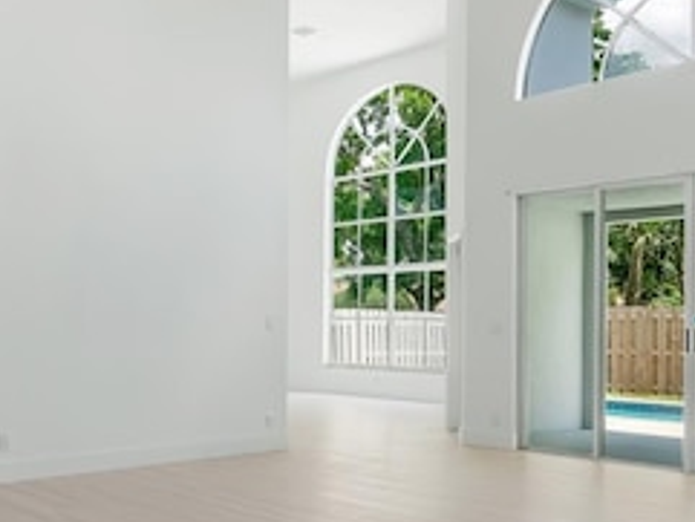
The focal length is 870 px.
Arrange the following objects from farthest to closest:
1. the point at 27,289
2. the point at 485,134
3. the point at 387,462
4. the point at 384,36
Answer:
the point at 384,36, the point at 485,134, the point at 387,462, the point at 27,289

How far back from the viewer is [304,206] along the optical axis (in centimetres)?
1406

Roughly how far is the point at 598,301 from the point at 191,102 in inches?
147

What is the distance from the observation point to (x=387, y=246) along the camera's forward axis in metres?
13.1

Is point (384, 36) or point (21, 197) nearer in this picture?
point (21, 197)

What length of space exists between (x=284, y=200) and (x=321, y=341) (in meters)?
6.24

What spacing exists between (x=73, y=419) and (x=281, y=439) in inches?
82.2

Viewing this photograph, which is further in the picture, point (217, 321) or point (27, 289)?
point (217, 321)

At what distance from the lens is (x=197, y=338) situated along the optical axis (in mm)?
6924

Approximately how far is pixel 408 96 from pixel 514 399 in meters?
6.22

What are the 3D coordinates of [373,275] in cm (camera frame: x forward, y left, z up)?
(1321, -32, -24)

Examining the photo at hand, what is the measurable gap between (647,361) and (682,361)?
27 cm

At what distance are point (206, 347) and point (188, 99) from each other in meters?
2.02

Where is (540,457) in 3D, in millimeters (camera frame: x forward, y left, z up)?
(7467, -1566, -1654)

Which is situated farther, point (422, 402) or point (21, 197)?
point (422, 402)

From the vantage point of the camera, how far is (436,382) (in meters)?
12.1

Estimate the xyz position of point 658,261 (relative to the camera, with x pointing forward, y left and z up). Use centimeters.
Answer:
(731, -239, -3)

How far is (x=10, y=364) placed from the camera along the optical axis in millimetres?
5688

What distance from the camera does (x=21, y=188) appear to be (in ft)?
19.3

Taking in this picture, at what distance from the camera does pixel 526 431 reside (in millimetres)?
7956

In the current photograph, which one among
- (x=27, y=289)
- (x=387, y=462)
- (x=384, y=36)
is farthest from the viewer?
(x=384, y=36)

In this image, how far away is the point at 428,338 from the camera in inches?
486

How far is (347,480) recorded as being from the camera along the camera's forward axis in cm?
614
